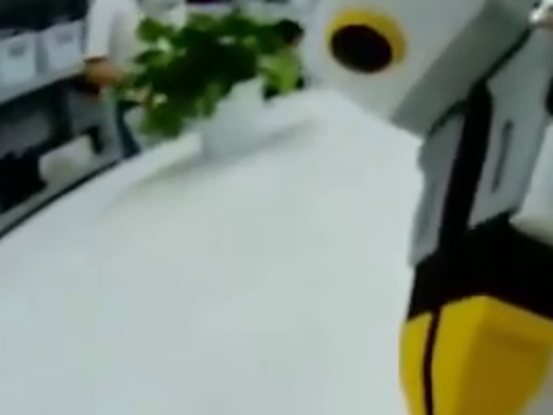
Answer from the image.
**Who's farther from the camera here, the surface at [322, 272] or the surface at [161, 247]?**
surface at [161, 247]

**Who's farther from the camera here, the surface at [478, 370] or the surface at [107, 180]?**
surface at [107, 180]

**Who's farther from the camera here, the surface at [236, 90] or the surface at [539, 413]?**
surface at [236, 90]

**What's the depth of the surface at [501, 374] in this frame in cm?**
8.8

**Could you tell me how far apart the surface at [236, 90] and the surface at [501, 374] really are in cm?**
76.5

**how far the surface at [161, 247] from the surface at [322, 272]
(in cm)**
22.2

